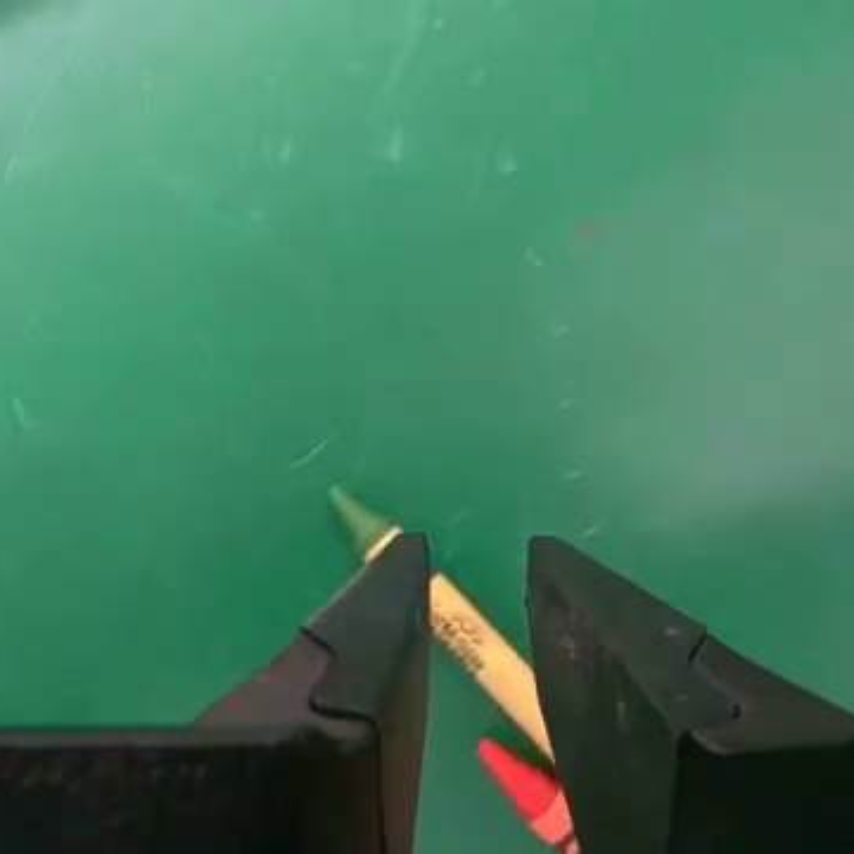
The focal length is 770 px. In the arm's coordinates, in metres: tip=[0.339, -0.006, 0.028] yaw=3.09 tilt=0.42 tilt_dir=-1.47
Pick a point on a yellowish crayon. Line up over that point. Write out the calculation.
Yellowish crayon: pixel (461, 639)
Spot straight below the gripper: (477, 548)
Offset right in the picture ≈ -0.003 m
Offset up in the picture ≈ -0.015 m
Picture right, in the arm's axes = (cos(yaw), sin(yaw)) = (cos(3.09), sin(3.09)) = (-0.999, 0.052)
Picture up, in the arm's axes = (-sin(yaw), cos(yaw)) = (-0.052, -0.999)
Move = offset right × picture right + offset up × picture up = -0.003 × (-0.999, 0.052) + (-0.015) × (-0.052, -0.999) = (0.004, 0.015) m
New position = tip + move = (0.339, -0.006) + (0.004, 0.015) = (0.343, 0.009) m
Distance to move = √(0.004² + 0.015²) = 0.016 m
Lined up before the move (within 0.02 m)? 0.016 < 0.02, so yes
